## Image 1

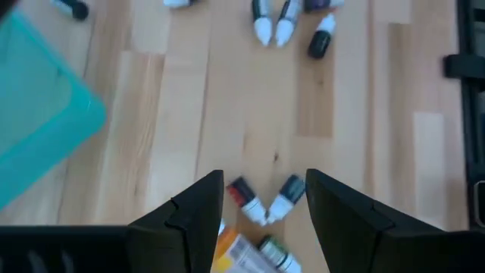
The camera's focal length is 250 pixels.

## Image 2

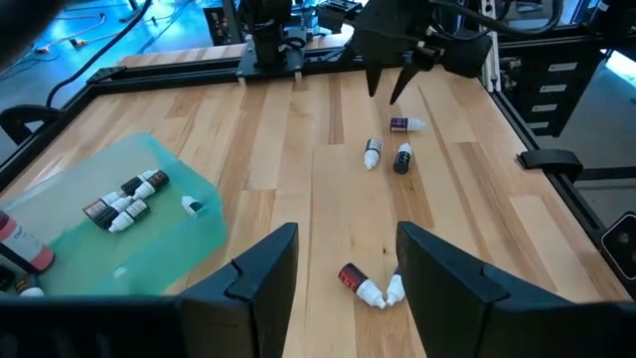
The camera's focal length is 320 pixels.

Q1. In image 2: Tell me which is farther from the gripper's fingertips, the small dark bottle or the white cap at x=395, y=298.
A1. The small dark bottle

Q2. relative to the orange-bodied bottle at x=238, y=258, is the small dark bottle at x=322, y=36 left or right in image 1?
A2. Right

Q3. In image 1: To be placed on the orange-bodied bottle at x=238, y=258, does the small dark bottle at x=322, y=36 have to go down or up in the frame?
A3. Down

